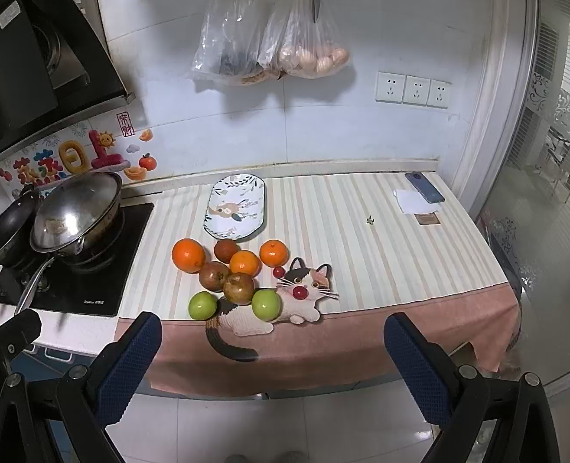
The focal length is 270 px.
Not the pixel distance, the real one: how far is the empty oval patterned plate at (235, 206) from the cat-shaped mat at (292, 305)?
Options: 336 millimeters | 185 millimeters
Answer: 336 millimeters
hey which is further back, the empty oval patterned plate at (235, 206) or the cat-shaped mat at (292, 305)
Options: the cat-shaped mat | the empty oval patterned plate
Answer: the empty oval patterned plate
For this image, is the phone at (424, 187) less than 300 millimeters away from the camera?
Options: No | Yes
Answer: No
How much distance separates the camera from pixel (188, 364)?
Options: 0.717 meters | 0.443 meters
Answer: 0.443 meters
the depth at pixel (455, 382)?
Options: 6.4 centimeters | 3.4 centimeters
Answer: 6.4 centimeters
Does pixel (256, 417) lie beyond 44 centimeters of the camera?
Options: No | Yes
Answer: Yes
